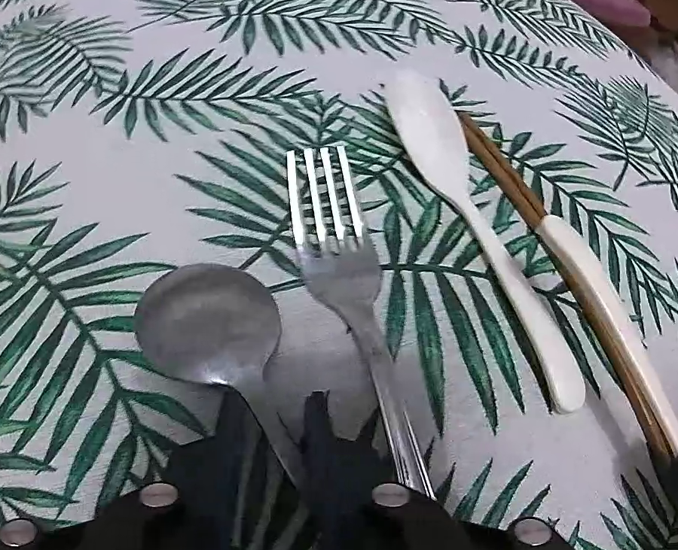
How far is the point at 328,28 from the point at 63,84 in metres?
0.161

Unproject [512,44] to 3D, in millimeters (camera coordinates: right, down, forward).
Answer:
(128, -162, 284)

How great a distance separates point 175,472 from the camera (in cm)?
8.3

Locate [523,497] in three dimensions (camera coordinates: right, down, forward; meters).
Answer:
(0.059, 0.067, 0.123)

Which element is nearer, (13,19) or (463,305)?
(463,305)

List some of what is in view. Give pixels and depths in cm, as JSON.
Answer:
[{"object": "metal spoon", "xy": [207, 326], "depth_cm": 13.7}, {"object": "white plastic spoon", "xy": [434, 134], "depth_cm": 18.9}, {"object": "leaf-print tablecloth", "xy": [95, 96], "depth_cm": 20.1}, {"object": "metal fork", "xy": [334, 240], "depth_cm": 16.5}]

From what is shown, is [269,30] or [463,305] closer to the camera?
[463,305]

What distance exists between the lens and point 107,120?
0.190m

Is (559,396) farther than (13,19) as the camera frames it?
No

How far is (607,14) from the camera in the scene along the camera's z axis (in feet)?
2.490

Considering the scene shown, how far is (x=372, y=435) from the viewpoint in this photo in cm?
12.9

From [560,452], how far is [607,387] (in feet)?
0.114

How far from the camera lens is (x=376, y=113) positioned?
0.690 ft

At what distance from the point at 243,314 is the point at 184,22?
0.213 meters

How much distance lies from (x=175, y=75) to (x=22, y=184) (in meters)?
0.098

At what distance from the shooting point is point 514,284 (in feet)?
0.527

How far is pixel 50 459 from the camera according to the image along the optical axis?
109mm

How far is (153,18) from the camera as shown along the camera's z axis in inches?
9.94
